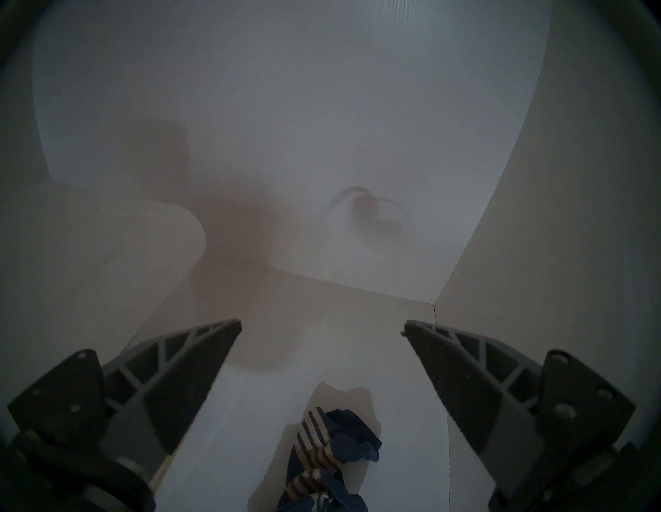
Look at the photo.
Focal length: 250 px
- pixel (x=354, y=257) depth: 44.2 centimetres
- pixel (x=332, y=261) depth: 45.7 centimetres
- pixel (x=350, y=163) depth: 34.7 centimetres
